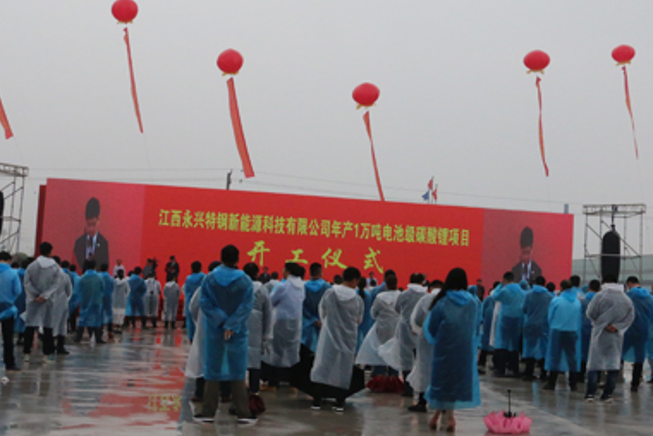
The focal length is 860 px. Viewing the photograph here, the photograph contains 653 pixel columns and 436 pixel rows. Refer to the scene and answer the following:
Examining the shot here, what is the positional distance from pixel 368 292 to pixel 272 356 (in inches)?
134

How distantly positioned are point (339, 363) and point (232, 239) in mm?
15021

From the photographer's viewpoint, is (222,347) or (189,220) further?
(189,220)

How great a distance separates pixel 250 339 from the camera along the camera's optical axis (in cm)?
875

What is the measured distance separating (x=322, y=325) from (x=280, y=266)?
14572 millimetres

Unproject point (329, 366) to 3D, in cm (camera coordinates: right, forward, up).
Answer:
(3, 864, -148)

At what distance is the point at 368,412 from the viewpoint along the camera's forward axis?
852 cm

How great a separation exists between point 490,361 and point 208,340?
10.4 meters

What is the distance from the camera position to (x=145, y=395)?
349 inches

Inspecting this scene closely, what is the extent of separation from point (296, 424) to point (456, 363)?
1466mm

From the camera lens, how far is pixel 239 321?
23.5 ft

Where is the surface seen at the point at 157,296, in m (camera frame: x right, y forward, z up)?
(-4.30, 22.11, -1.99)

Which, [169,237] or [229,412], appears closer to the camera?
[229,412]

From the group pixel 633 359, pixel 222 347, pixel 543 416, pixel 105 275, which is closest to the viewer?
pixel 222 347

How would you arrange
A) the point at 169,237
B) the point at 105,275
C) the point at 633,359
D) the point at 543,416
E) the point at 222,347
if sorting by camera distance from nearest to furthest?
the point at 222,347, the point at 543,416, the point at 633,359, the point at 105,275, the point at 169,237

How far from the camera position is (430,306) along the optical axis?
24.5 ft

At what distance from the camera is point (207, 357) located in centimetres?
716

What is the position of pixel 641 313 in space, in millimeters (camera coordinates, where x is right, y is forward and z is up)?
(4336, 11817, -1313)

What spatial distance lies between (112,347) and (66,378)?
5204mm

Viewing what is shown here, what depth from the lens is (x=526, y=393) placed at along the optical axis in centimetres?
1088

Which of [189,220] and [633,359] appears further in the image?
[189,220]

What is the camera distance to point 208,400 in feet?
23.7

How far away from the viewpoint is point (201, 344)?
26.8 feet
